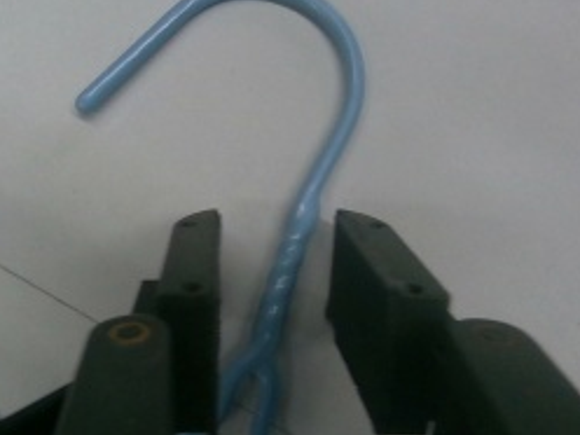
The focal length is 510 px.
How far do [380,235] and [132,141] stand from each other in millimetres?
59

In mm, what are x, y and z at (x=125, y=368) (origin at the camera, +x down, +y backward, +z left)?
(17, -55, 19)

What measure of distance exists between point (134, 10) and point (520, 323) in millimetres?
110

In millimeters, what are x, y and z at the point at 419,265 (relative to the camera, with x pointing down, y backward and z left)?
(7, -77, -19)

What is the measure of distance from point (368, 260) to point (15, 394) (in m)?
0.082

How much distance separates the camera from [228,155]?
11.3 centimetres

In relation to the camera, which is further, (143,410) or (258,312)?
(258,312)

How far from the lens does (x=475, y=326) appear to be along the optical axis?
0.071 meters

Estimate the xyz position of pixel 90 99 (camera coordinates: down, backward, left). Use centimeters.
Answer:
(-2.6, -10.9, 4.5)

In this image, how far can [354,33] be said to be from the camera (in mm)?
118

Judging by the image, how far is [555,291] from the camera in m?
0.116

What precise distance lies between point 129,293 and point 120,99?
0.044 meters

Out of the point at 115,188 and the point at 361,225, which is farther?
the point at 115,188

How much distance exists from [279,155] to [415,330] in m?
0.055

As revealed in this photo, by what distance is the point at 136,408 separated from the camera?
0.048m

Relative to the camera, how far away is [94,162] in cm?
11.0

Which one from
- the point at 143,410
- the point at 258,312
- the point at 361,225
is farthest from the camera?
the point at 258,312

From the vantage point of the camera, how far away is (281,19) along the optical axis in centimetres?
11.7

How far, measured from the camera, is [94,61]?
112mm

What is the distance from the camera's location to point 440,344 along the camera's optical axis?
7.0cm

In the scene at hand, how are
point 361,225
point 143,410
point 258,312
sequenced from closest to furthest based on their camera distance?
point 143,410 → point 361,225 → point 258,312
